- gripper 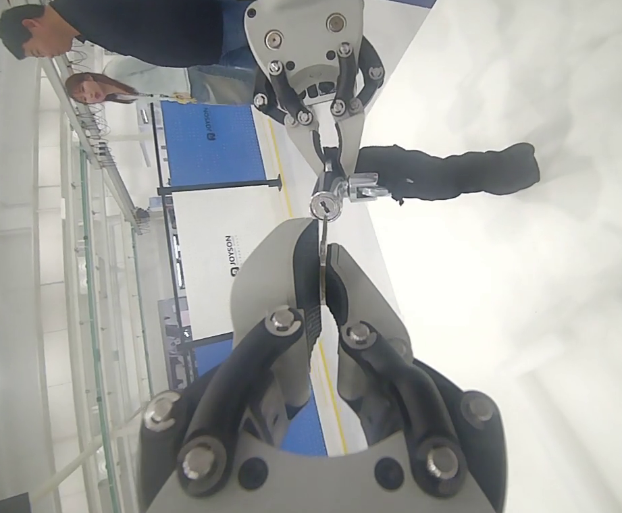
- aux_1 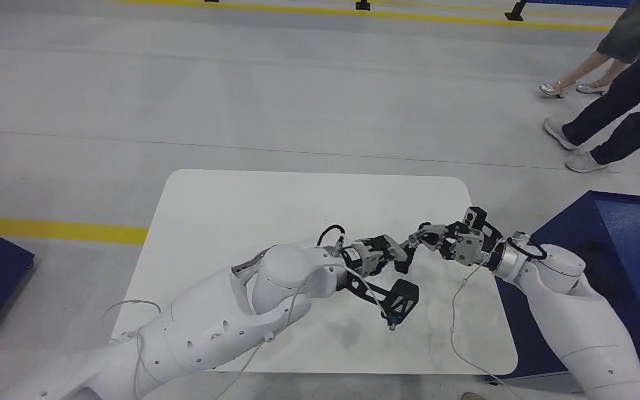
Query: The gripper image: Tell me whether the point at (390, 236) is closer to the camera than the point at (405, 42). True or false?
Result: True.
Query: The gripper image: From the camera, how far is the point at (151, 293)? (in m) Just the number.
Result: 5.55
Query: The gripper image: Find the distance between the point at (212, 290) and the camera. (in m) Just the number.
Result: 2.99
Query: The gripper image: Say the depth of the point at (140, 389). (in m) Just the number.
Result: 5.10
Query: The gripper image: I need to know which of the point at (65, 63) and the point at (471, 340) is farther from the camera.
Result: point at (65, 63)
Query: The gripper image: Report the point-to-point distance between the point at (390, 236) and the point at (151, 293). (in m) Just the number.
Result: 5.76
